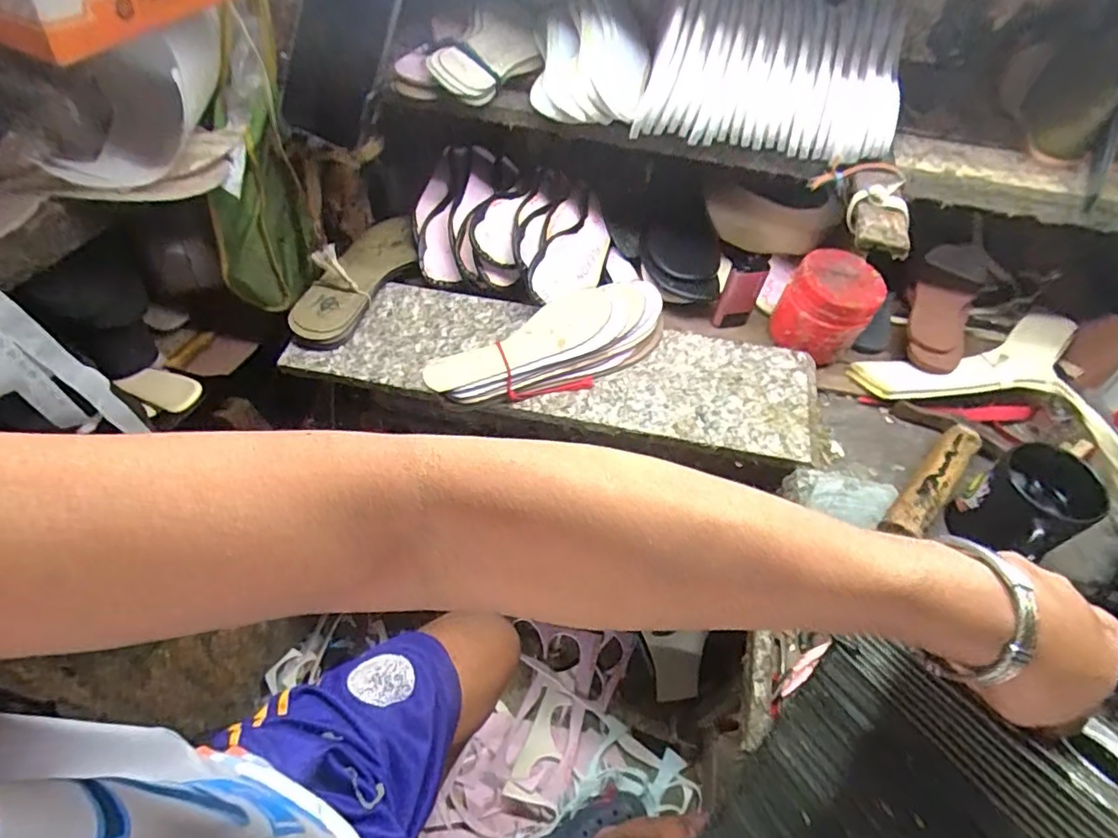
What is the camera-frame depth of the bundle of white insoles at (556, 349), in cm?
63.3
